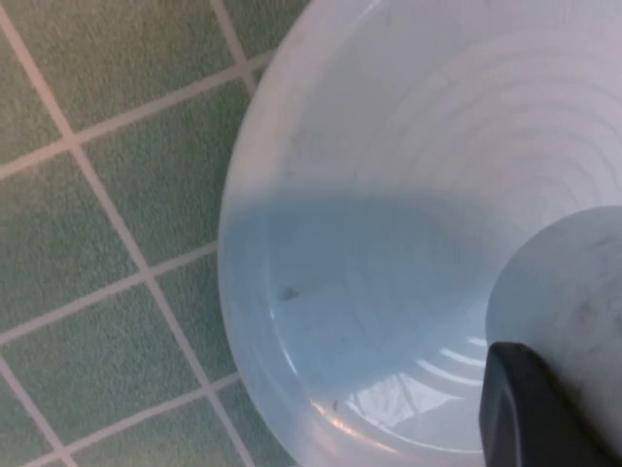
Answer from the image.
Input: Find the distance between point 546,351 and the camera. Measure in centimeters. Roughly is fine.
Output: 11 centimetres
Input: Give the 3D distance separating point 495,248 and point 546,351. Measure in centimeters. Roughly is fine.
Output: 7 centimetres
Input: How much farther away does point 483,196 sit than point 602,385 (centimeters)? Roughly is fine.
Output: 7 centimetres
Input: From the camera, how far is point 383,261 (centimeters)? Roughly is fine.
Output: 17 centimetres
Input: Which is at a greater distance from the camera, point 497,386 or point 495,248?
Output: Point 495,248
Input: Distance of point 578,361 from camera < 5 centimetres? (yes/no)
Output: No
Input: From point 602,385, how far is point 383,261 (centimeters)? Roughly is fine.
Output: 8 centimetres
